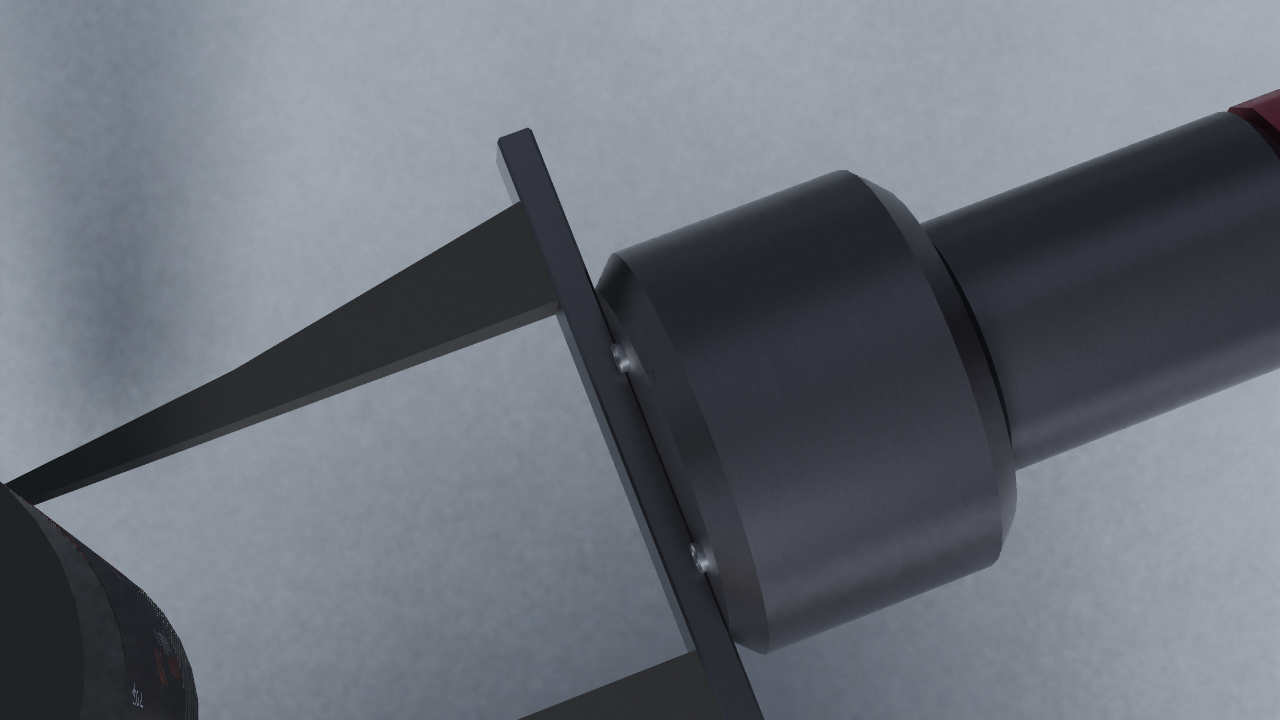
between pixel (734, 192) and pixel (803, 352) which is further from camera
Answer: Pixel (734, 192)
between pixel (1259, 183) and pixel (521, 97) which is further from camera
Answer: Pixel (521, 97)
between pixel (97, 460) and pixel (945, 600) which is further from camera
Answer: Pixel (945, 600)
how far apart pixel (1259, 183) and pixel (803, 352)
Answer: Approximately 8.2 centimetres
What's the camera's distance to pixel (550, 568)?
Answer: Approximately 59.9 centimetres
